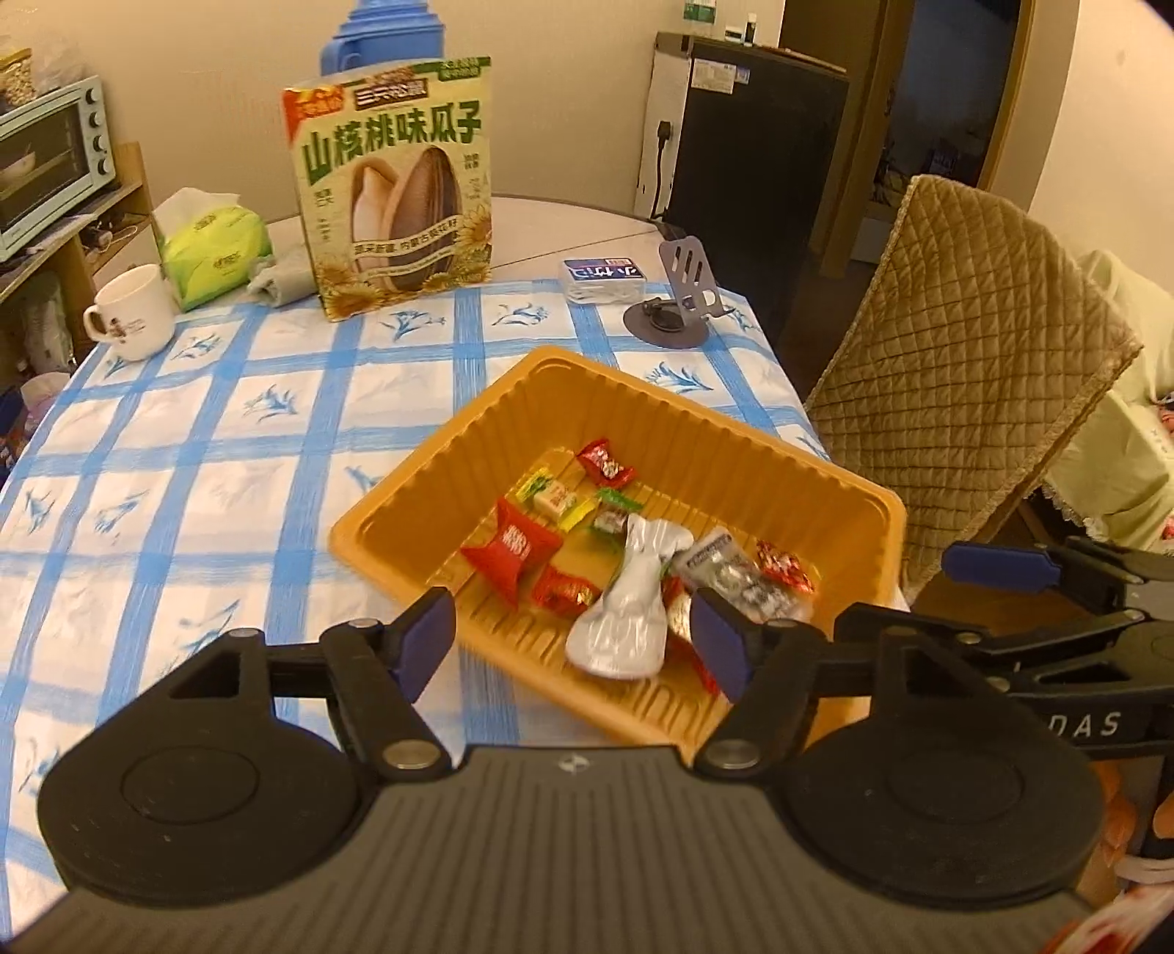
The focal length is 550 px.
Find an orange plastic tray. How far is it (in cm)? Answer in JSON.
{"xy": [706, 472], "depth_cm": 36.3}
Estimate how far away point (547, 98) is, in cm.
97.7
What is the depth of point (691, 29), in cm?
81.8
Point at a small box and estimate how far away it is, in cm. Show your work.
Position in the image: (588, 279)
Edges: (561, 281), (646, 281)
Span in the image = 646 - 561 = 85 px
True span ≈ 8.9 cm
Distance = focal length · true span / span in the image = 550 · 8.9 / 85 = 57.6 cm
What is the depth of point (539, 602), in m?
0.301
